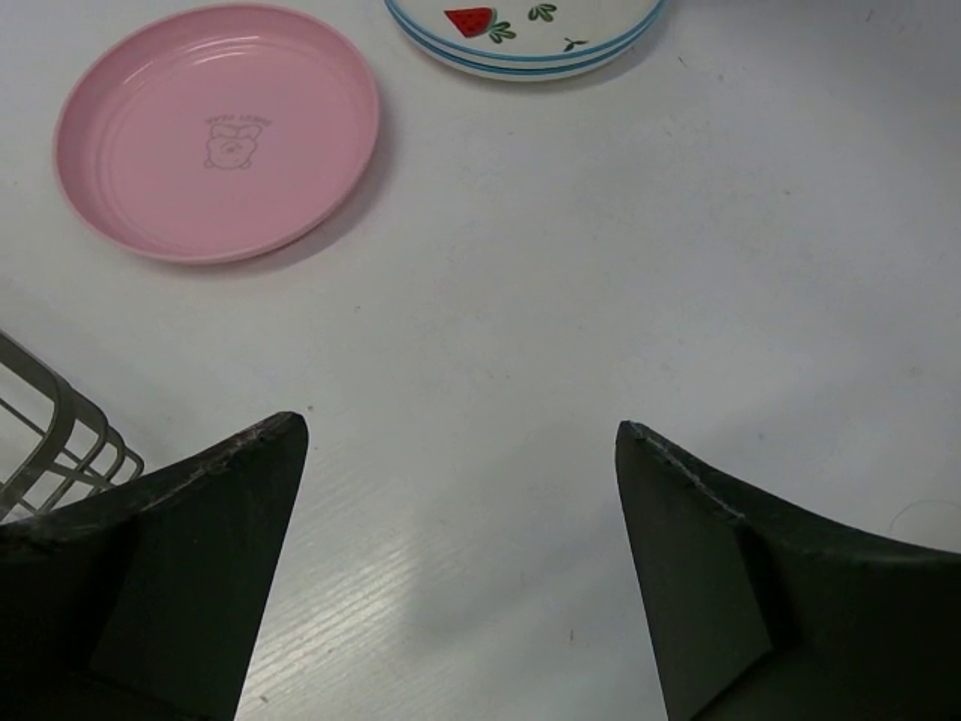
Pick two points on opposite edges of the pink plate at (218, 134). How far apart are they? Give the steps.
Real size ~ 19.7 cm
Edges: (54, 157), (378, 111)
Size in the image = sqrt((378 - 54)**2 + (157 - 111)**2) = 327 px
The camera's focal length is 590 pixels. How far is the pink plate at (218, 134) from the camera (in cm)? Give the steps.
Distance from the camera = focal length * real size / size in the image = 590 * 19.7 / 327 = 35.5 cm
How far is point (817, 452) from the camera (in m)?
0.313
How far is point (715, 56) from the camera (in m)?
0.411
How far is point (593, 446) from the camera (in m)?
0.315
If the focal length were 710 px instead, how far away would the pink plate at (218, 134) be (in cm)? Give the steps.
Distance from the camera = focal length * real size / size in the image = 710 * 19.7 / 327 = 42.8 cm
